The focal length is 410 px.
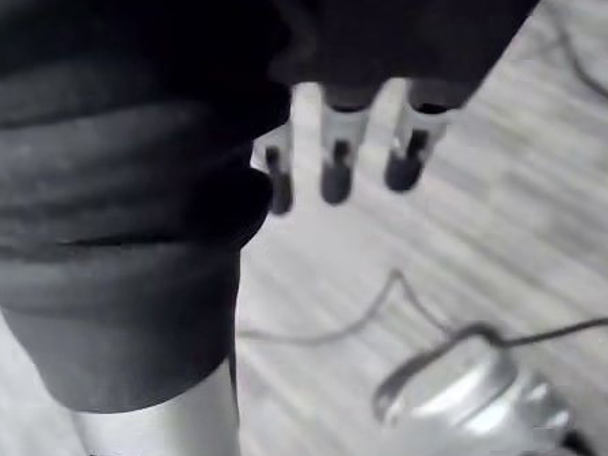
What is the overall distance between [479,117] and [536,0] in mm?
505

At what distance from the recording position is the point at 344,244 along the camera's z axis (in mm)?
596

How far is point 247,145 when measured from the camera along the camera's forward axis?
64mm

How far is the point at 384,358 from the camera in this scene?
55.0 centimetres

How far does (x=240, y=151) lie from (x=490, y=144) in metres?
0.541

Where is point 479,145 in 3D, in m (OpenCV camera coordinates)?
(0.231, -0.107, 0.537)

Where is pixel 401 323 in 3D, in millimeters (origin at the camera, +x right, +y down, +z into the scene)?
(130, 128, 548)

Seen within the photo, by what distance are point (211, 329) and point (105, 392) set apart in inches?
0.71

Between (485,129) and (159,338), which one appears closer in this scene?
(159,338)

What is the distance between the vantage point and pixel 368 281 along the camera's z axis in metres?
0.575

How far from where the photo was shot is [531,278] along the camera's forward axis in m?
0.495

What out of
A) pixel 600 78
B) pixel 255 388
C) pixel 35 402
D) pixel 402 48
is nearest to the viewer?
pixel 402 48

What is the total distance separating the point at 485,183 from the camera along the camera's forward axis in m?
0.529

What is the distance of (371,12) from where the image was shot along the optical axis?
0.247 feet

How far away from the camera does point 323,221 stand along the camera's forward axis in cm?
61.5

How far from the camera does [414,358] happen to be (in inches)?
21.09

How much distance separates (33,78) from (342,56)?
0.060m

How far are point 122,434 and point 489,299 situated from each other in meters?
0.516

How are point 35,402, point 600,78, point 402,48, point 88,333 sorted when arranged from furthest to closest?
1. point 35,402
2. point 600,78
3. point 402,48
4. point 88,333

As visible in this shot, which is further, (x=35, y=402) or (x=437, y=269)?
(x=35, y=402)

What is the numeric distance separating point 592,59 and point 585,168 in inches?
5.44

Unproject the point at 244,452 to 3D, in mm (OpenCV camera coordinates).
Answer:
(-88, 339, 619)

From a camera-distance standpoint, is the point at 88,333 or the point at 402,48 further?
the point at 402,48
